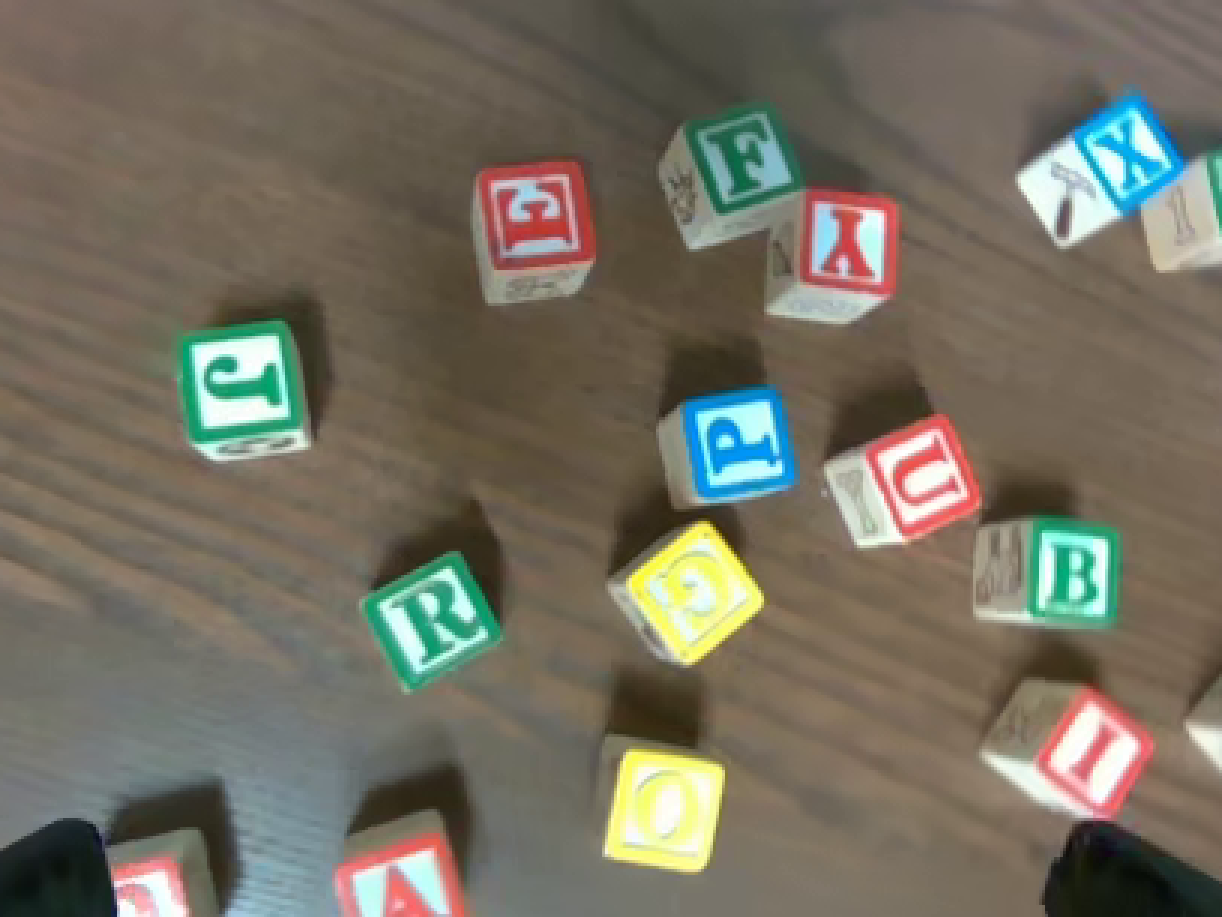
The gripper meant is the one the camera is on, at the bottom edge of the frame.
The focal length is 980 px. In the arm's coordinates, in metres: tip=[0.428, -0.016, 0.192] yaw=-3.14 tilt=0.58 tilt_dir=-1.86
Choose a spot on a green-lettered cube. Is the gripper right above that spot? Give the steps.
Green-lettered cube: at (429, 612)
Going straight down, the gripper lands at: (445, 707)
Error right in the image ~ -0.007 m
Error up in the image ~ 0.028 m
Image right, in the arm's axes = (cos(yaw), sin(yaw)) = (cos(-3.14), sin(-3.14)) = (-1.000, -0.002)
Image up, in the arm's axes = (-sin(yaw), cos(yaw)) = (0.002, -1.000)
Move = error right * image right + error up * image up = -0.007 * (-1.000, -0.002) + 0.028 * (0.002, -1.000) = (0.007, -0.028) m
Goal = tip + move = (0.428, -0.016) + (0.007, -0.028) = (0.435, -0.044) m
Length of the move = sqrt(0.007**2 + (-0.028)**2) = 0.029 m
Lined up (within 0.02 m)? 0.029 >= 0.02, so no
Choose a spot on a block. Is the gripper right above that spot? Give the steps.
Block: at (729, 169)
Going straight down, the gripper lands at: (445, 707)
Error right in the image ~ 0.076 m
Error up in the image ~ 0.157 m
Image right, in the arm's axes = (cos(yaw), sin(yaw)) = (cos(-3.14), sin(-3.14)) = (-1.000, -0.002)
Image up, in the arm's axes = (-sin(yaw), cos(yaw)) = (0.002, -1.000)
Move = error right * image right + error up * image up = 0.076 * (-1.000, -0.002) + 0.157 * (0.002, -1.000) = (-0.076, -0.157) m
Goal = tip + move = (0.428, -0.016) + (-0.076, -0.157) = (0.352, -0.173) m
Length of the move = sqrt((-0.076)**2 + (-0.157)**2) = 0.174 m
Lined up (within 0.02 m)? 0.174 >= 0.02, so no
